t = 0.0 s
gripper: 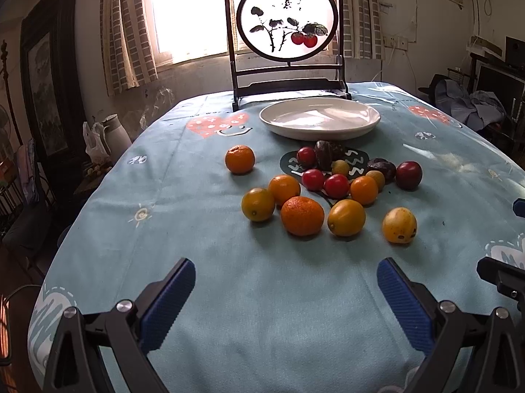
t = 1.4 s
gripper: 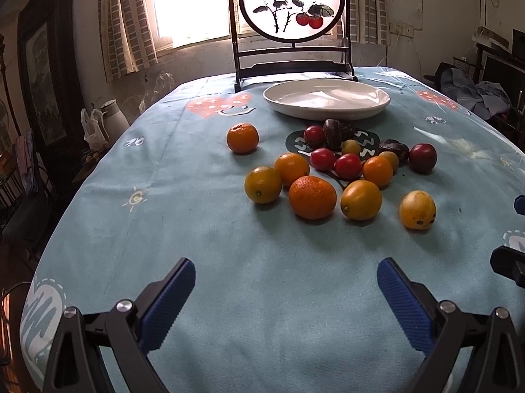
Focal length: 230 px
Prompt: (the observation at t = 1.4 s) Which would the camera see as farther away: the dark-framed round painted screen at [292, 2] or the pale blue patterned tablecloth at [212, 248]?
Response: The dark-framed round painted screen.

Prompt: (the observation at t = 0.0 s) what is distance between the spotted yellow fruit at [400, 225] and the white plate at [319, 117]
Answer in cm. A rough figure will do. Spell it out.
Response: Thirty-six centimetres.

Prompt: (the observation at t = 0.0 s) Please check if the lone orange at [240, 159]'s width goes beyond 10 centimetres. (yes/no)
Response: No.

